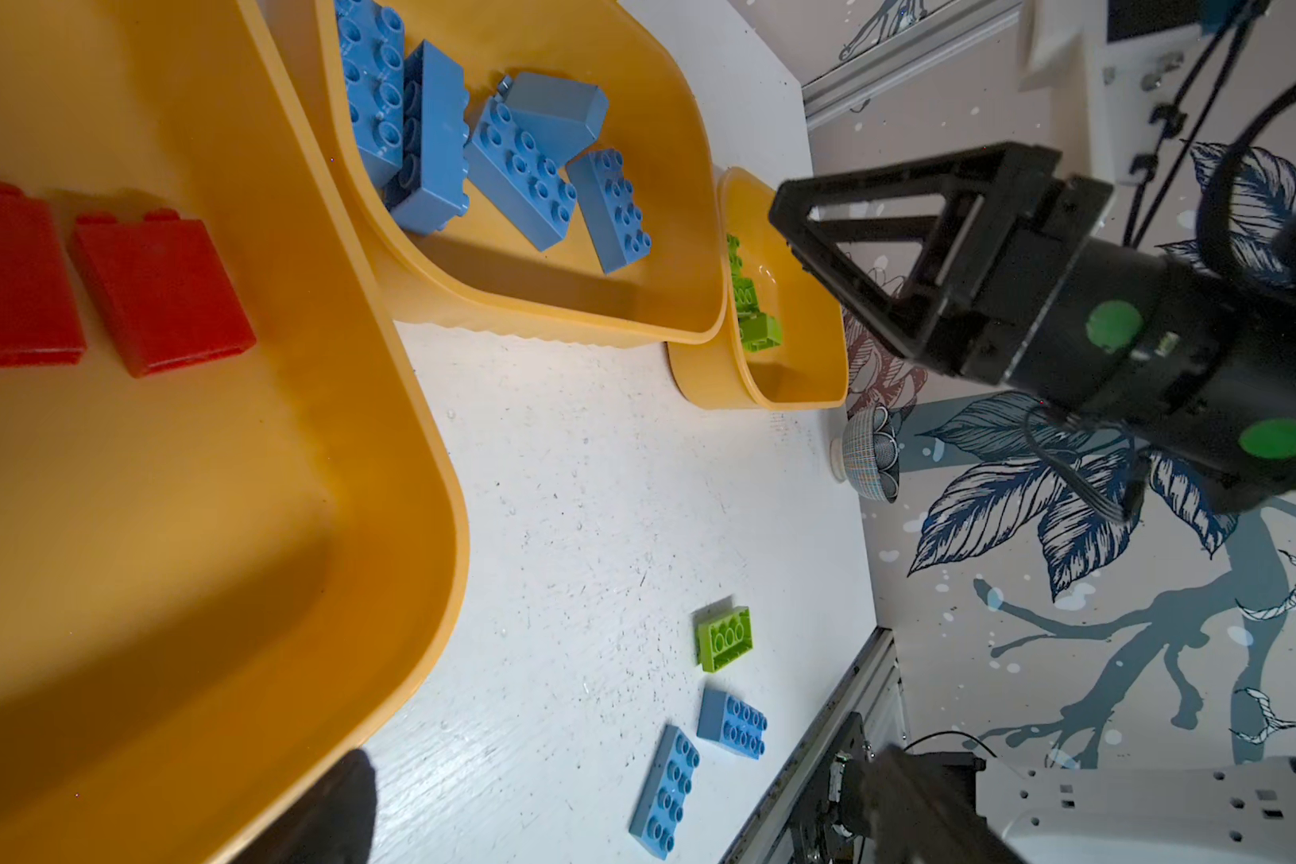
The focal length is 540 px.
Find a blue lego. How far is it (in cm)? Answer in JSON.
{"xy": [515, 173], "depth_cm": 26.6}
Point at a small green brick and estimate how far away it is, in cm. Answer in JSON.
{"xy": [727, 630], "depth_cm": 40.6}
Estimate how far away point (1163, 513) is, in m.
0.590
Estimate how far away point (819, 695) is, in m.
0.565
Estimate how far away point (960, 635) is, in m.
0.734
